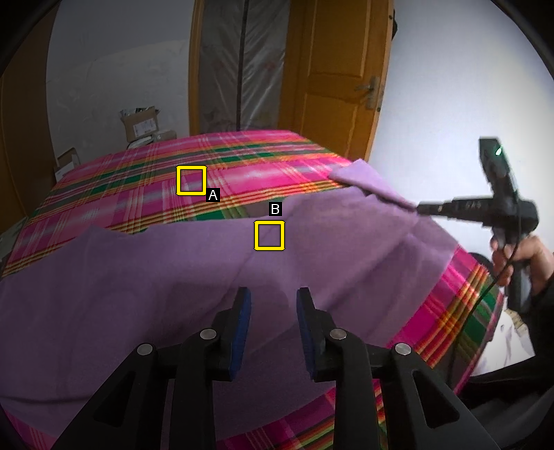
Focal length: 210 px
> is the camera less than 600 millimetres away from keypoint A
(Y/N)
Y
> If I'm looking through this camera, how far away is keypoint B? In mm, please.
About 220 millimetres
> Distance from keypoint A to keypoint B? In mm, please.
About 204 millimetres
